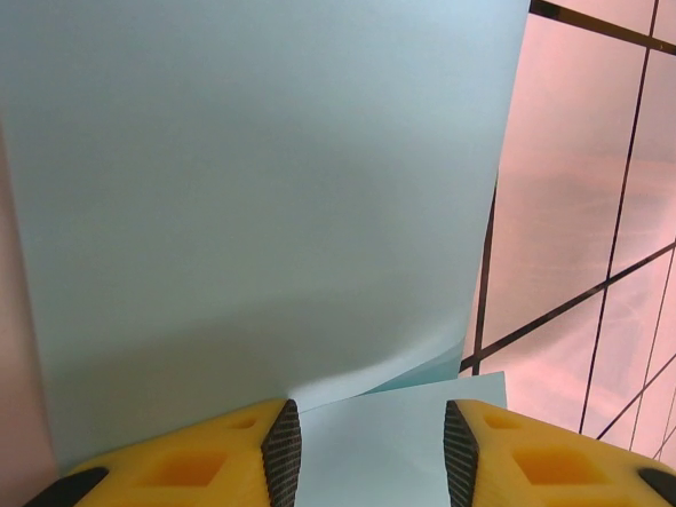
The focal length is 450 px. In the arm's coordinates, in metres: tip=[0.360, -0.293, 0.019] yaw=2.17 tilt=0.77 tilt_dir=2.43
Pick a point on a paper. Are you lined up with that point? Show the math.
Paper: pixel (253, 159)
Spot straight below the gripper: (335, 395)
Offset right in the picture ≈ -0.017 m
Offset up in the picture ≈ 0.054 m
Picture right, in the arm's axes = (cos(yaw), sin(yaw)) = (cos(2.17), sin(2.17)) = (-0.564, 0.826)
Picture up, in the arm's axes = (-sin(yaw), cos(yaw)) = (-0.826, -0.564)
Move = offset right × picture right + offset up × picture up = -0.017 × (-0.564, 0.826) + 0.054 × (-0.826, -0.564) = (-0.035, -0.044) m
Goal = tip + move = (0.360, -0.293) + (-0.035, -0.044) = (0.325, -0.337) m
Distance to move = √((-0.035)² + (-0.044)²) = 0.056 m
Lined up (within 0.02 m)? 0.056 ≥ 0.02, so no
